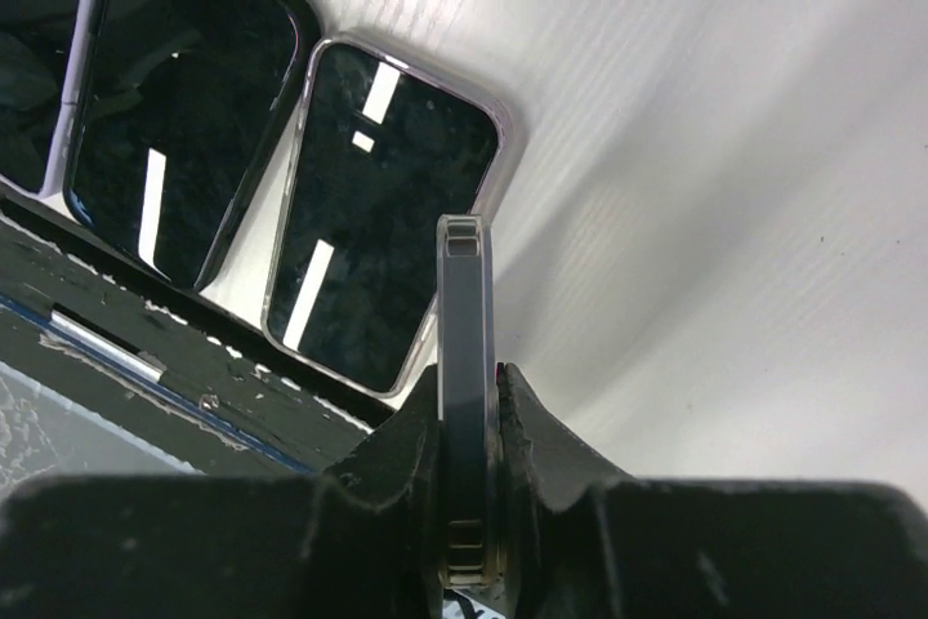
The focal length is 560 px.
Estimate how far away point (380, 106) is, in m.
0.20
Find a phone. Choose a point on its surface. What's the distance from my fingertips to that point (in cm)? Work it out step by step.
Where the fingertips would meet: at (474, 374), depth ≈ 15.0 cm
Phone: at (196, 61), depth ≈ 20.4 cm
Ahead = object depth − fingertip depth = 20.4 − 15.0 = 5.4 cm
Right of the fingertips ≈ -10.3 cm
Down from the fingertips ≈ -10.9 cm
Straight-line distance = √(ahead² + right² + down²) = √(5.4² + (-10.3)² + (-10.9)²) = 15.9 cm
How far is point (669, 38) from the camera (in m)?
0.17
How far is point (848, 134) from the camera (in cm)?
17.1
